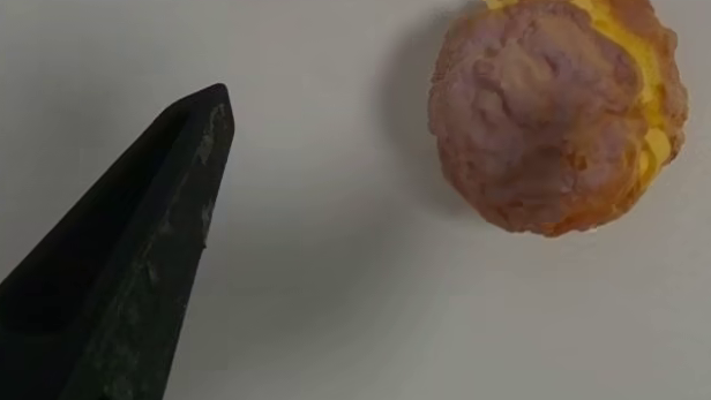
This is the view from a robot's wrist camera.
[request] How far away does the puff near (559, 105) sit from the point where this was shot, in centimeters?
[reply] 18.4 centimeters
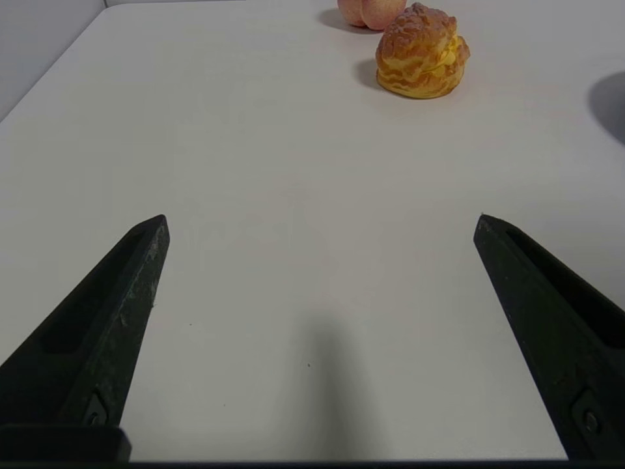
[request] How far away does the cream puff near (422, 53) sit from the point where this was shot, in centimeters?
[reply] 33.2 centimeters
